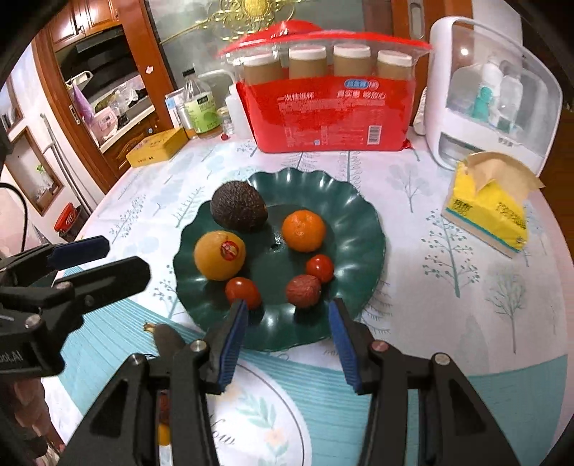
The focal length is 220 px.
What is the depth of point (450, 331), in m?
0.164
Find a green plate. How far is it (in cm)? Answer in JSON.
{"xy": [353, 243], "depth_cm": 23.1}
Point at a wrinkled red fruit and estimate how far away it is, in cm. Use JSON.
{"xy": [304, 290], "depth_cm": 18.4}
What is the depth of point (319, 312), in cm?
19.6
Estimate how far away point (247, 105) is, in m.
0.300
